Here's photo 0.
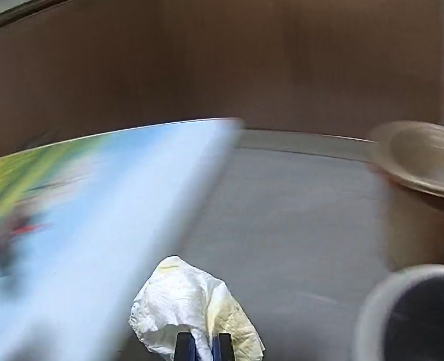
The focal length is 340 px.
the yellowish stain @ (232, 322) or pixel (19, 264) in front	the yellowish stain @ (232, 322)
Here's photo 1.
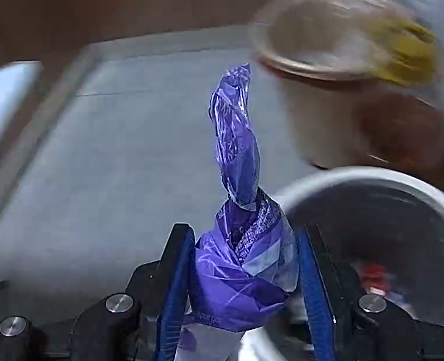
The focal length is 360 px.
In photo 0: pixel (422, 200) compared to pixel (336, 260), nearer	pixel (422, 200)
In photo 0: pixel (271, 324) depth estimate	0.655m
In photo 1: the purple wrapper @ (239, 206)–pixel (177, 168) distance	0.714m
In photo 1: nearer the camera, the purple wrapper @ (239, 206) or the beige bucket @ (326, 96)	the purple wrapper
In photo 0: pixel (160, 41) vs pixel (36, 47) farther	pixel (160, 41)
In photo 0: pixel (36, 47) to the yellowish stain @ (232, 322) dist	0.871m
